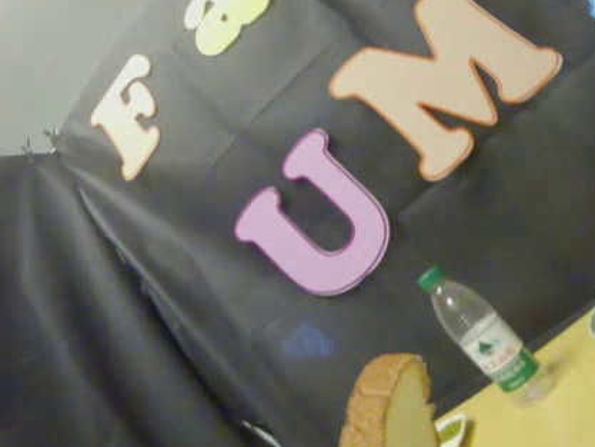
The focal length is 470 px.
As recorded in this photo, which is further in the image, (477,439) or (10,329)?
(10,329)

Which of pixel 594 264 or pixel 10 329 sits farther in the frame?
pixel 10 329

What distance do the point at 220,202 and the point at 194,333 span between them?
36.5cm

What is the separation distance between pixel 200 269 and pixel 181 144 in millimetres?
365

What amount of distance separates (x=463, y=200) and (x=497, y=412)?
1.508 ft

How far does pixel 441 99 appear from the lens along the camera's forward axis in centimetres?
84.7

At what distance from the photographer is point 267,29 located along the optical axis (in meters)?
1.032

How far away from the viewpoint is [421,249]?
34.88 inches

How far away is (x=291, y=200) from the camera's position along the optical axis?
1.020m

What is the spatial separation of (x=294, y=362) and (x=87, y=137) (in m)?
1.036

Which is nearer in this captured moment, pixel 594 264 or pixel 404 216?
pixel 594 264

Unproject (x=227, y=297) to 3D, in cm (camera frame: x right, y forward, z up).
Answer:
(-17.1, 110.5, -19.9)

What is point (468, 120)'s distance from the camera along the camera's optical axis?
82.4 centimetres

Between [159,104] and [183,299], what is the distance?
1.960 ft

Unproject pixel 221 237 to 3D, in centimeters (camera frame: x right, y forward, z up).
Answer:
(-18.3, 112.0, -3.6)

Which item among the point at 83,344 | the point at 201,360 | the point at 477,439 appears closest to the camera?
the point at 477,439

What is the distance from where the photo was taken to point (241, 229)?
1.089 m

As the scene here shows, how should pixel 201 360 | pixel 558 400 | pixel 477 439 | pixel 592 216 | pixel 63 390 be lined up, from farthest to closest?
pixel 201 360 > pixel 63 390 > pixel 592 216 > pixel 477 439 > pixel 558 400

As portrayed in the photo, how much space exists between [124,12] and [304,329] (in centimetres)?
126.8

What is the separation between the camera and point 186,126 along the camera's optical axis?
116.3 cm

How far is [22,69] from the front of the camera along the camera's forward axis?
1.523 meters

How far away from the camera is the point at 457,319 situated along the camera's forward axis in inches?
20.93

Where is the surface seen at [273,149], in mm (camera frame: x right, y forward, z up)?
(-57, 1036, 190)
